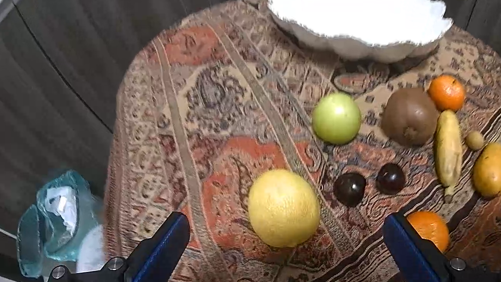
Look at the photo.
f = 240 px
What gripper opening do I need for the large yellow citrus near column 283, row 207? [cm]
Something like 5.3 centimetres.
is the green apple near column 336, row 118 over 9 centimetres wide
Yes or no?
No
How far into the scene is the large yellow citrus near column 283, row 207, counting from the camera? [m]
About 0.158 metres.
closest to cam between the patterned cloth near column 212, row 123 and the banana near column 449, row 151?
The banana, I think.
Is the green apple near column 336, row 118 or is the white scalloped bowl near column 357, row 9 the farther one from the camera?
The white scalloped bowl, it's more distant.
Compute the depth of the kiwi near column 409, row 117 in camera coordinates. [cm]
19.8 centimetres.
